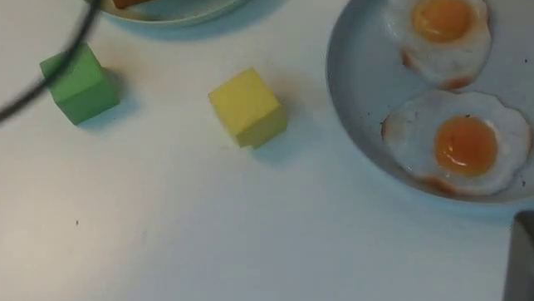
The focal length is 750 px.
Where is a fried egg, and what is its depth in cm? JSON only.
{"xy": [457, 139], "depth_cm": 46.7}
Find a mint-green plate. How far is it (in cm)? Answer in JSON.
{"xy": [188, 7], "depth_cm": 55.1}
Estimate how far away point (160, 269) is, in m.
0.466
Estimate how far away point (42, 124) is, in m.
0.527
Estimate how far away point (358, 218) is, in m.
0.463
